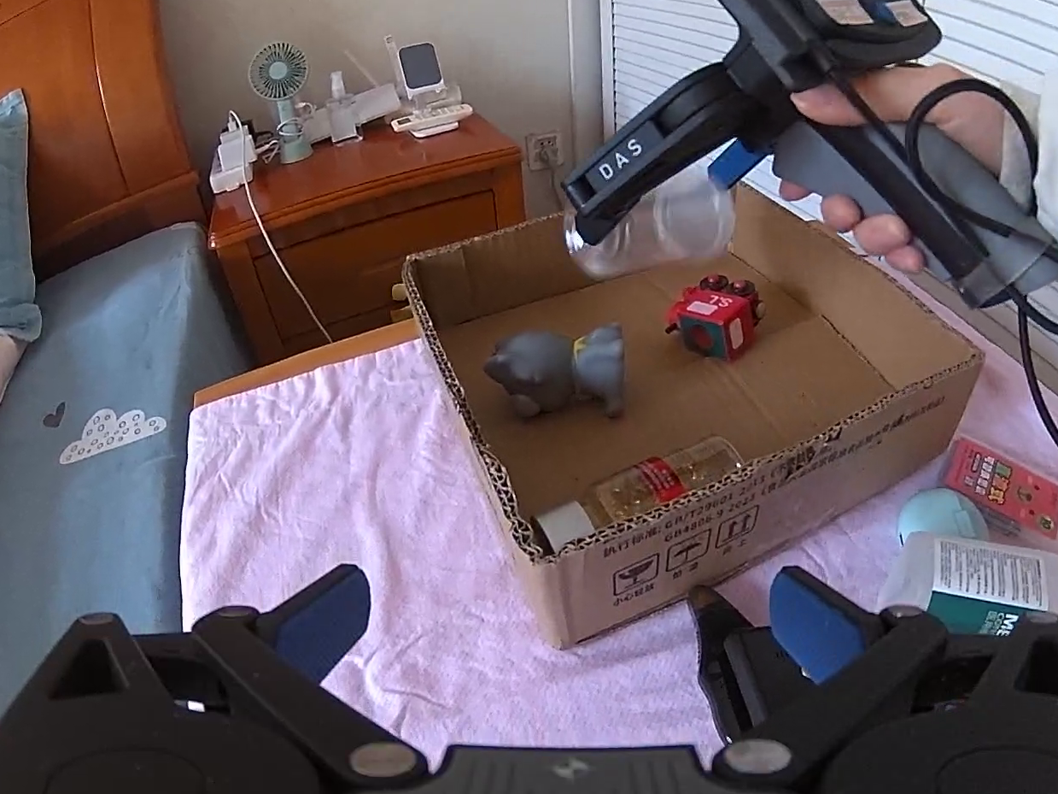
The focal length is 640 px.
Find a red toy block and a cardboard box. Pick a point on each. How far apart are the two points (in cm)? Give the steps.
Red toy block: at (714, 321), depth ~ 35.6 cm
Cardboard box: at (748, 532), depth ~ 26.4 cm
Gap in the image plane ~ 10.5 cm
Depth gap = 35.6 - 26.4 = 9.2 cm
Straight-line distance = sqrt(gap in the image plane**2 + depth gap**2) = sqrt(10.5**2 + 9.2**2) = 14.0 cm
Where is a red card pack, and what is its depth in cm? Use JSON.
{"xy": [1003, 487], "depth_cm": 29.7}
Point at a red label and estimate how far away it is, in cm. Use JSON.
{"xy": [645, 485], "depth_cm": 26.1}
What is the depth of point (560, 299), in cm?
43.9
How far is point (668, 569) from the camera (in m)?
0.253
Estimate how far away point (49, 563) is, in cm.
39.5
